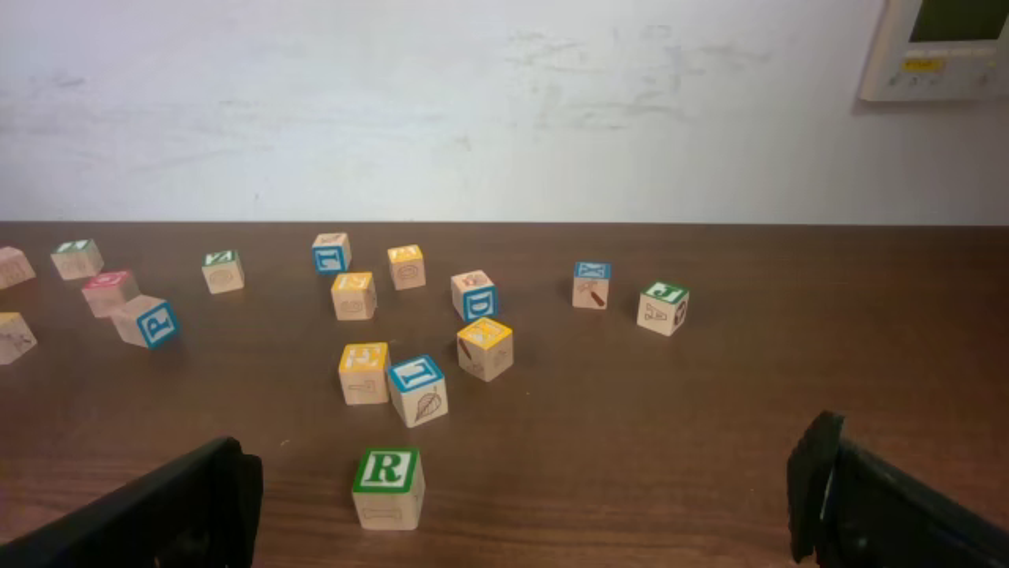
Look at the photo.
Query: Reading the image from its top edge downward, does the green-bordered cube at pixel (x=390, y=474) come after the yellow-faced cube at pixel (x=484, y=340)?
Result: Yes.
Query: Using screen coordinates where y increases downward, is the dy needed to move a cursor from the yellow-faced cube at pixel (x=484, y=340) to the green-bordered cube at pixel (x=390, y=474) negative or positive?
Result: Positive.
